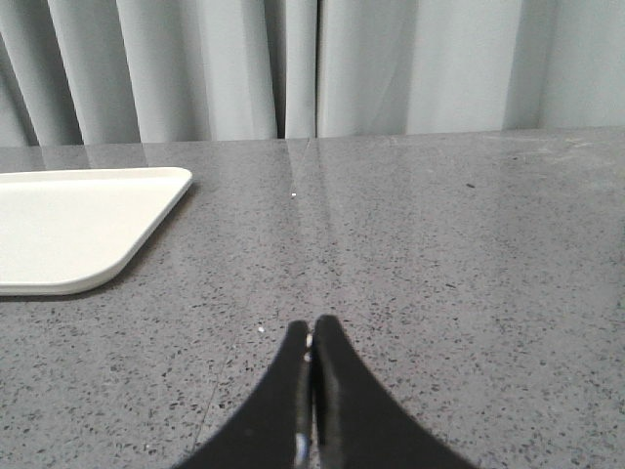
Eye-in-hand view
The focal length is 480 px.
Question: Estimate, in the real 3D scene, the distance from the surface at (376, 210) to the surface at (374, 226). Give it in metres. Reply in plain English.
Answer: The distance of the surface at (376, 210) from the surface at (374, 226) is about 0.031 m.

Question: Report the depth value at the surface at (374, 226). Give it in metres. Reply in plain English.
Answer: Relative to the camera, the surface at (374, 226) sits at a depth of 0.379 m.

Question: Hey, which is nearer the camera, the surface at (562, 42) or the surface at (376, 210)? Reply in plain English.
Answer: Between the surface at (376, 210) and the surface at (562, 42), the nearer to the camera turns out to be the surface at (376, 210).

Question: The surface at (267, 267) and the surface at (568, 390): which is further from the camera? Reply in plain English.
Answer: As for the surface at (267, 267) and the surface at (568, 390), the farther away is the surface at (267, 267).

